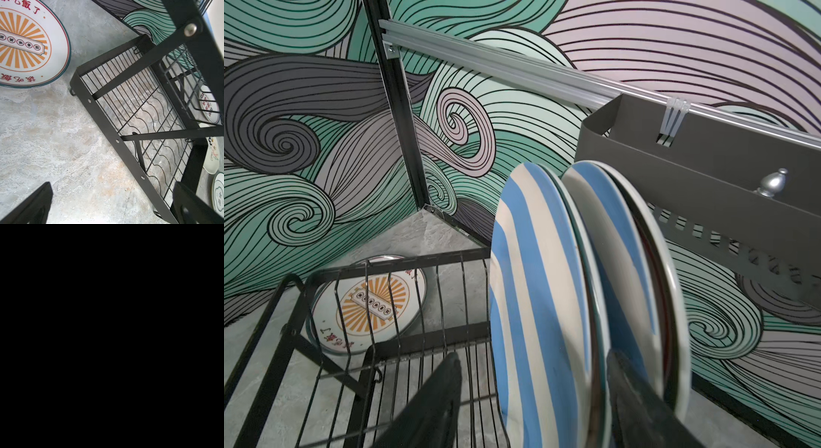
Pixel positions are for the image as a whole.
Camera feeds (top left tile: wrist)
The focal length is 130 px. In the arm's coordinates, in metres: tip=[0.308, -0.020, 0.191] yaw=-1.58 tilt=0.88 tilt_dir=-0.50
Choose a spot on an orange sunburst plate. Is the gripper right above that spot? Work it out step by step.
Orange sunburst plate: pixel (9, 38)
Going straight down, the gripper lands at: (64, 167)
Offset right in the image ≈ -0.125 m
Offset up in the image ≈ 0.225 m
Image right, in the arm's axes = (cos(yaw), sin(yaw)) = (cos(-1.58), sin(-1.58)) = (-0.009, -1.000)
Image up, in the arm's axes = (-sin(yaw), cos(yaw)) = (1.000, -0.009)
Move = offset right × image right + offset up × image up = -0.125 × (-0.009, -1.000) + 0.225 × (1.000, -0.009) = (0.226, 0.123) m
Goal = tip + move = (0.308, -0.020) + (0.226, 0.123) = (0.534, 0.103) m
Length of the move = √(0.226² + 0.123²) = 0.257 m
Lined up (within 0.02 m)? 0.257 ≥ 0.02, so no
